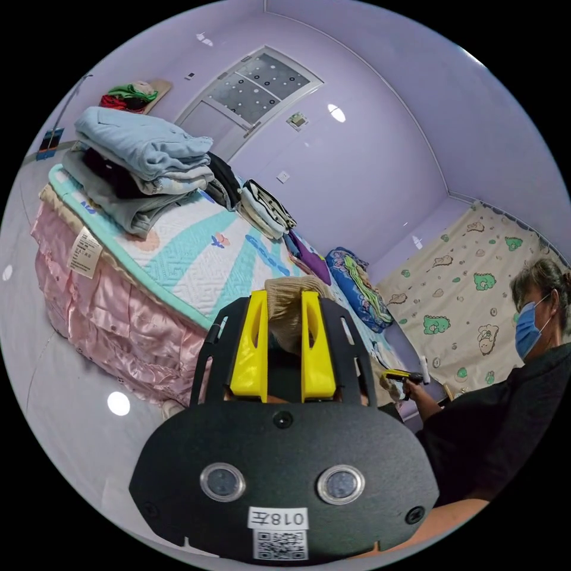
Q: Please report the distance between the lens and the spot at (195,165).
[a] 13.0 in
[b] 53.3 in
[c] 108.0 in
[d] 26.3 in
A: a
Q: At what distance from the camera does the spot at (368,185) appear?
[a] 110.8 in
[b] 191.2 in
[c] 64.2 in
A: c
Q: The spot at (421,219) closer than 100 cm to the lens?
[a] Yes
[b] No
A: b
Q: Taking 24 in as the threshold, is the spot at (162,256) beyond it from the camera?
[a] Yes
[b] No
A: b
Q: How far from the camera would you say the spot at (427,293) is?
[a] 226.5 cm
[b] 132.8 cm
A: b
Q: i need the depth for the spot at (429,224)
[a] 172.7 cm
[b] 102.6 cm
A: a
